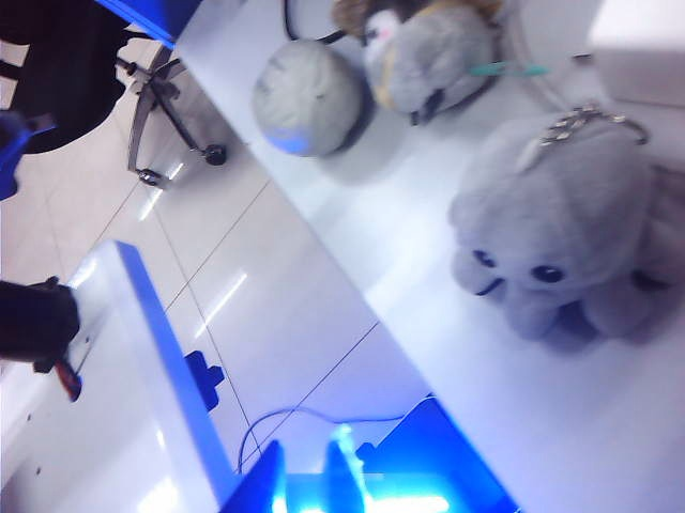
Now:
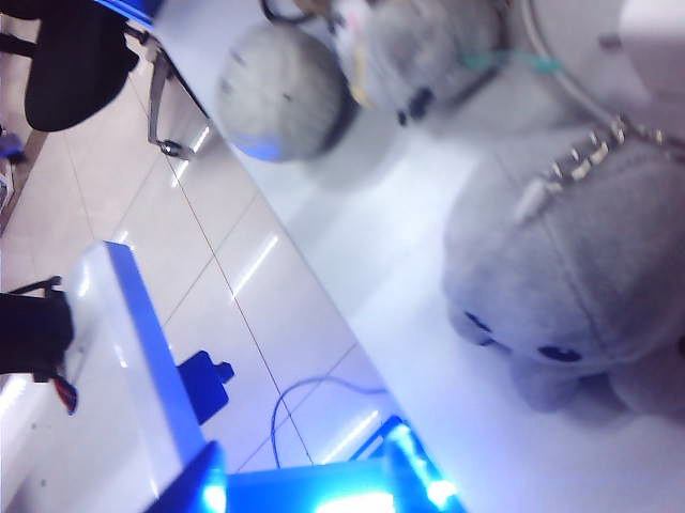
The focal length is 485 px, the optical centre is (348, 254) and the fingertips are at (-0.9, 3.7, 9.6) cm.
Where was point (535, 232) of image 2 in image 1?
[532, 177]
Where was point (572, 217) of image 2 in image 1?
[558, 165]
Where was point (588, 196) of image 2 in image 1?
[569, 151]
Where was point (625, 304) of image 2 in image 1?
[596, 226]
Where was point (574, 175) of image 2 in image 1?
[559, 137]
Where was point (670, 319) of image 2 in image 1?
[628, 243]
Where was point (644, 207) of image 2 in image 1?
[608, 160]
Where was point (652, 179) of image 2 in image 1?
[613, 142]
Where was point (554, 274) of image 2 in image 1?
[546, 205]
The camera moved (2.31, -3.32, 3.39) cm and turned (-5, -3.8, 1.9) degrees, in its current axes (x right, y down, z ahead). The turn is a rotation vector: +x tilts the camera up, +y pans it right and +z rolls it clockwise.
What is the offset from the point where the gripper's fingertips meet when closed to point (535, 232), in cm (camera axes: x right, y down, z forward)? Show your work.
In image 1: (532, 177)
Lens distortion: small
Corrected for the turn = (532, 177) rotated by (5, 3.8, -1.9) degrees = (570, 123)
Disparity in y = 123 - 232 = -109 px
Pixels from centre = 123 - 254 = -131 px
Depth = (focal length × move down - pixels from centre × move ahead) / disparity = (485 × (-3.32) - (-131) × 3.39) / (-109) = (-1610.2 - (-444.09)) / (-109) = -1166.11 / (-109) = 10.7 cm
Right of the camera = (x - centre x) × depth / focal length = (535 - 348) × 10.7 / 485 = 4.1 cm
Down from the camera = (y - centre y) × depth / focal length = (232 - 254) × 10.7 / 485 = -0.5 cm
Offset = (right, down, depth) - fingertips = (4.1, -0.5, 10.7) - (-0.9, 3.7, 9.6) = (5.0, -4.2, 1.1) cm
If I closed now, would that point be between the fingertips? no
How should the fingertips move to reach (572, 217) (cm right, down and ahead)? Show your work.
In image 1: (558, 165)
Lens distortion: small
Corrected for the turn = (558, 165) rotated by (5, 3.8, -1.9) degrees = (598, 109)
Disparity in y = 109 - 217 = -108 px
Pixels from centre = 109 - 254 = -145 px
Depth = (focal length × move down - pixels from centre × move ahead) / disparity = (485 × (-3.32) - (-145) × 3.39) / (-108) = (-1610.2 - (-491.55)) / (-108) = -1118.65 / (-108) = 10.4 cm
Right of the camera = (x - centre x) × depth / focal length = (572 - 348) × 10.4 / 485 = 4.8 cm
Down from the camera = (y - centre y) × depth / focal length = (217 - 254) × 10.4 / 485 = -0.8 cm
Offset = (right, down, depth) - fingertips = (4.8, -0.8, 10.4) - (-0.9, 3.7, 9.6) = (5.7, -4.5, 0.8) cm
If I closed now, would that point be between the fingertips? no
